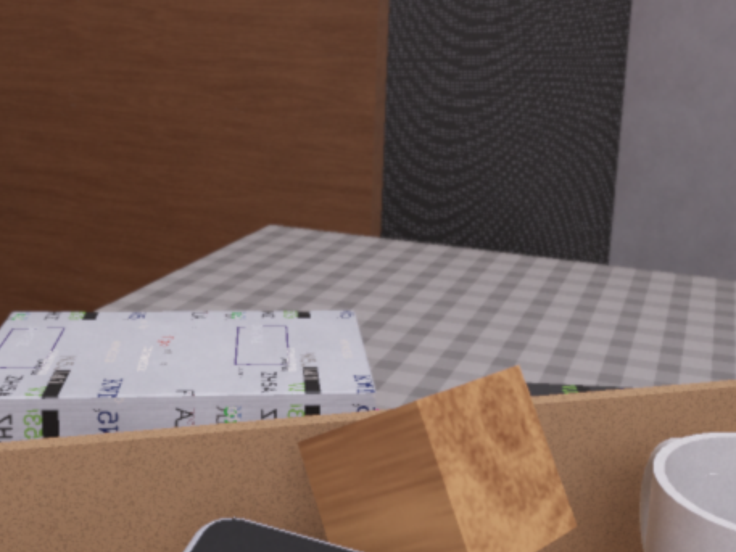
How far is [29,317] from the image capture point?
469mm

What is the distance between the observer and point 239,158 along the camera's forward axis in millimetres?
1735

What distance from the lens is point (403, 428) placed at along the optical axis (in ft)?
0.886

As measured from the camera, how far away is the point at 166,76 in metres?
1.741

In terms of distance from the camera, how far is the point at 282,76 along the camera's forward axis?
1.667 metres

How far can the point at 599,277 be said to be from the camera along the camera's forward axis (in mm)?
803

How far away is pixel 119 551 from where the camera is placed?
1.126 feet

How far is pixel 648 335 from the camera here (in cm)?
67.3
